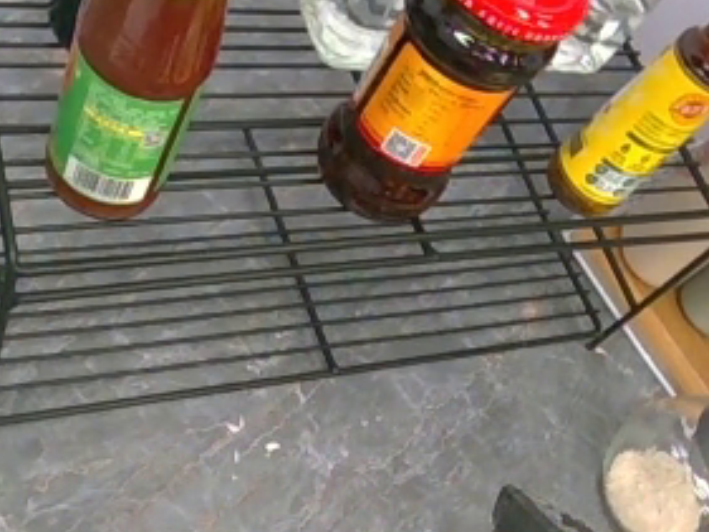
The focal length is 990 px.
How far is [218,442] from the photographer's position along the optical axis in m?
0.555

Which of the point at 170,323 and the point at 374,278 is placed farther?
the point at 374,278

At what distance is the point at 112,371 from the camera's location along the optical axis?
550 mm

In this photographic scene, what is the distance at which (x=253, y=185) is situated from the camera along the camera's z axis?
2.182 feet

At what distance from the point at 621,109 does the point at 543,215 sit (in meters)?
0.247

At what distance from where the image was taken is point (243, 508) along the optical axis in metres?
0.539

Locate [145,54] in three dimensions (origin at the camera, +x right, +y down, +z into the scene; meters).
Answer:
(-0.074, -0.074, 0.353)

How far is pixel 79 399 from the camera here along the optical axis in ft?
1.744

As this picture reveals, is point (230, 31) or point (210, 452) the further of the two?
point (230, 31)

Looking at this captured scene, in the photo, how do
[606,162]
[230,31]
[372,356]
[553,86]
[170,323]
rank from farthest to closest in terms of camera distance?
1. [553,86]
2. [230,31]
3. [372,356]
4. [170,323]
5. [606,162]

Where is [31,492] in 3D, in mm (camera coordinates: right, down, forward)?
(-169, 118, 494)

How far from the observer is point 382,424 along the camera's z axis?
60.8 cm

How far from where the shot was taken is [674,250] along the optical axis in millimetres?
731

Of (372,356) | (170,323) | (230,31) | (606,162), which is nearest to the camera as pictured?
(606,162)

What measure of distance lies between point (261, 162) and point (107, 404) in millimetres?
216

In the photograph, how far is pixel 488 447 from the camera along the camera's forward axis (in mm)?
631

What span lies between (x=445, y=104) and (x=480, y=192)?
0.323m

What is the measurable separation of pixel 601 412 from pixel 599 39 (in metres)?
0.243

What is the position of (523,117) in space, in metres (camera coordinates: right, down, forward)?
(0.129, -0.113, 0.813)

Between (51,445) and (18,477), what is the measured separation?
2.6 centimetres

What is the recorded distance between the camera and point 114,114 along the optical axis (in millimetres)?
375

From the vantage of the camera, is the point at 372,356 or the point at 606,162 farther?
the point at 372,356

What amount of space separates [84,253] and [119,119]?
22.5cm
